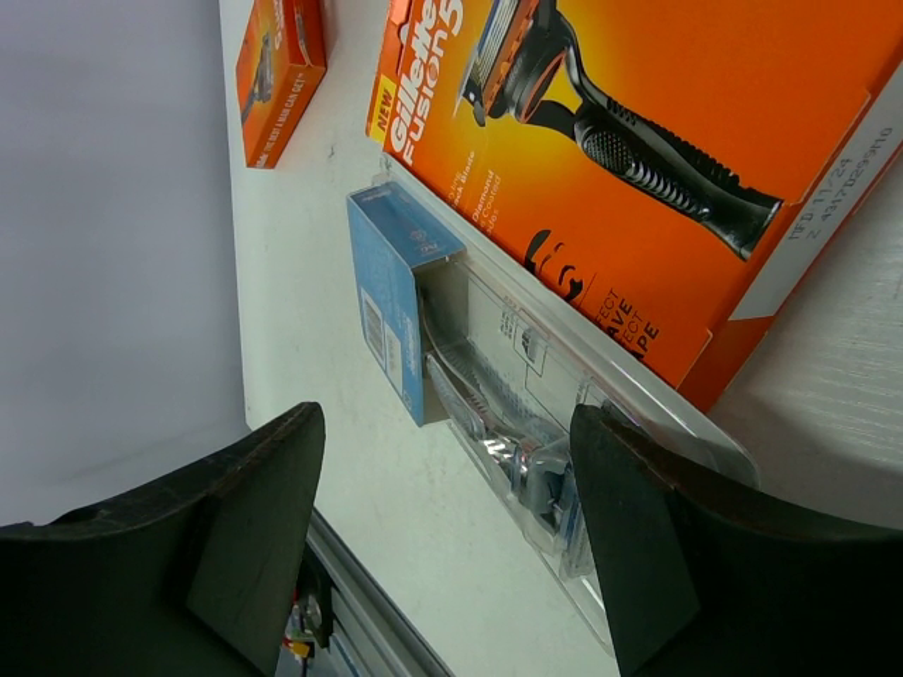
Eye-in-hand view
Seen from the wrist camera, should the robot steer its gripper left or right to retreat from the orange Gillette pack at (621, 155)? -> left
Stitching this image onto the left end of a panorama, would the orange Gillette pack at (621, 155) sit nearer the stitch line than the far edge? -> yes
